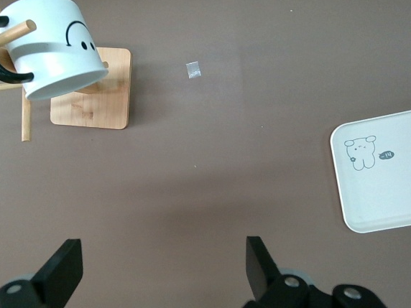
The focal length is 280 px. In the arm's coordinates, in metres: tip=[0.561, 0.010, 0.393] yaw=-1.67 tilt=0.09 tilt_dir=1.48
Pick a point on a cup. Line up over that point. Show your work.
Cup: at (51, 49)
Where the gripper would land: (195, 152)
Offset right in the image ≈ -0.117 m
Offset up in the image ≈ 0.137 m
Image right, in the arm's axes = (cos(yaw), sin(yaw)) = (cos(-1.67), sin(-1.67)) = (-0.099, -0.995)
Image up, in the arm's axes = (-sin(yaw), cos(yaw)) = (0.995, -0.099)
Move = offset right * image right + offset up * image up = -0.117 * (-0.099, -0.995) + 0.137 * (0.995, -0.099) = (0.148, 0.103) m
Target = tip + move = (0.561, 0.010) + (0.148, 0.103) = (0.709, 0.113) m
Distance to move = sqrt(0.148^2 + 0.103^2) = 0.180 m
Already lined up (within 0.02 m)? 0.180 >= 0.02, so no
